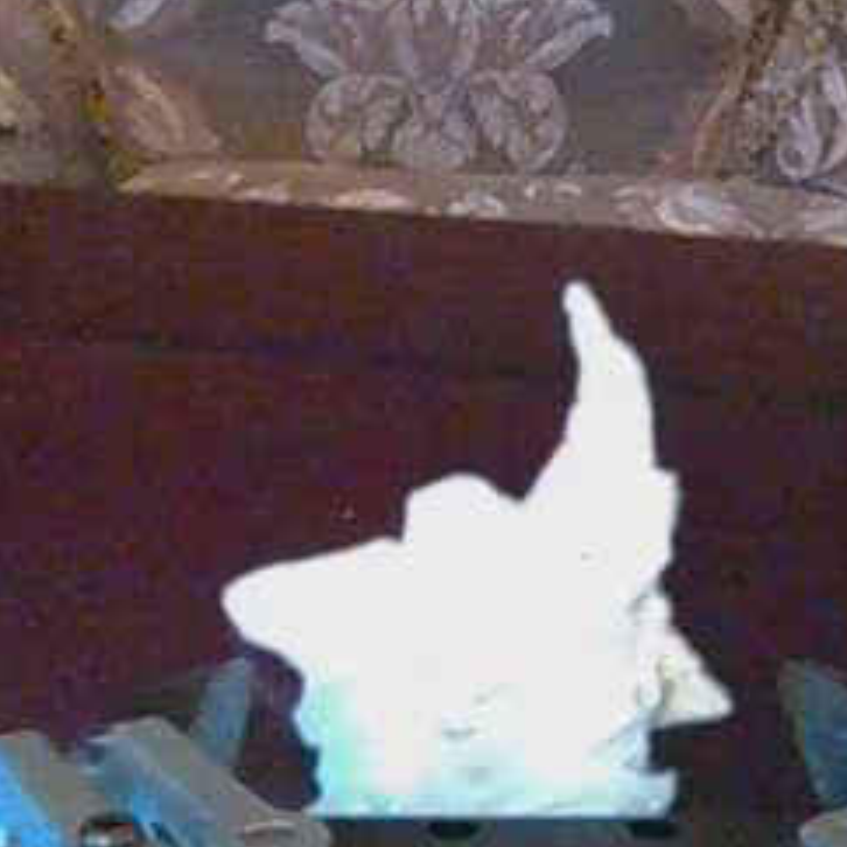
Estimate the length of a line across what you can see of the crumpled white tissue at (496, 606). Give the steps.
True size ≈ 6.8 cm
Endpoints: (299, 698), (674, 524)
Apparent size = √((674 − 299)² + (698 − 524)²) = 413 px
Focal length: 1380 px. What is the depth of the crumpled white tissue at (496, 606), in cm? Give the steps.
Depth = focal length × true size / apparent size = 1380 × 6.8 / 413 = 22.7 cm
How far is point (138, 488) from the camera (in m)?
0.286
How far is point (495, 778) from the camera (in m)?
0.205
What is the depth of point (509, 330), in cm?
33.2
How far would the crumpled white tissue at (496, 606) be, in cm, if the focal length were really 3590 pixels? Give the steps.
Depth = focal length × true size / apparent size = 3590 × 6.8 / 413 = 59.1 cm
